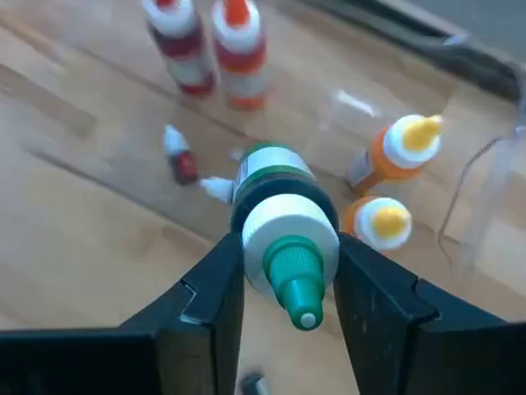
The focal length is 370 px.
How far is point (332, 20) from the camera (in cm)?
32.2
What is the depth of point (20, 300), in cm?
28.2
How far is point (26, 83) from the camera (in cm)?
31.5
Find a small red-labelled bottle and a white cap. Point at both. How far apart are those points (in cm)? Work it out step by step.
Small red-labelled bottle: pixel (174, 18), depth ≈ 21.7 cm
White cap: pixel (383, 219), depth ≈ 18.4 cm
Gap in the image plane ≈ 16.3 cm
Depth gap = 21.7 - 18.4 = 3.3 cm
Total distance = sqrt(gap in the image plane^2 + depth gap^2) = sqrt(16.3^2 + 3.3^2) = 16.6 cm
